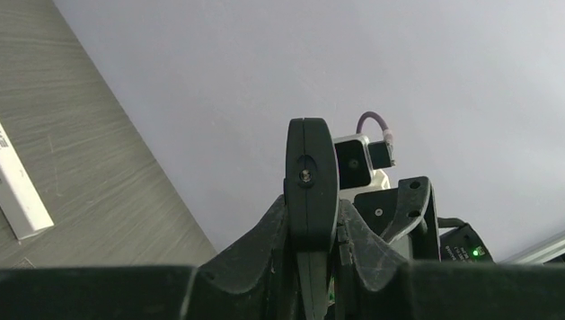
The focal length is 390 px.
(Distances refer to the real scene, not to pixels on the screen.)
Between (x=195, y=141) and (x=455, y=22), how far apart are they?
1.904 feet

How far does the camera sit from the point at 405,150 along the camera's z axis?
2.630 ft

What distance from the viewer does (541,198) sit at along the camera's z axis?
798 millimetres

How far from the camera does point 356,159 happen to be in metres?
0.324

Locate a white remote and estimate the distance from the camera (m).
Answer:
(3, 174), 0.451 m

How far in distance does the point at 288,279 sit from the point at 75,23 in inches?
33.60

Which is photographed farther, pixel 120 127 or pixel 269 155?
pixel 269 155

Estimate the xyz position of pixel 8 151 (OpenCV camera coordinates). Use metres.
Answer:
(-0.310, -0.010, 0.469)

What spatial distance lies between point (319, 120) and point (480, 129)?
0.787 m

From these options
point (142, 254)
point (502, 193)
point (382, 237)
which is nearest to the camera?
point (382, 237)

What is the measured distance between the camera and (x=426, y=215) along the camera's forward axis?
0.849ft

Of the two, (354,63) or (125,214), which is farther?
(354,63)

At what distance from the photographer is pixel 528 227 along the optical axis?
0.815 meters

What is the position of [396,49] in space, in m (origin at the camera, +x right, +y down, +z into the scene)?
(0.230, -0.221, 0.760)

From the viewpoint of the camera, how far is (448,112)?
777mm

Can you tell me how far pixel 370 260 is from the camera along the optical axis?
3.26 inches

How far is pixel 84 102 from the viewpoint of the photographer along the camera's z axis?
0.694 metres

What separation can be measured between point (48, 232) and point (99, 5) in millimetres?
490
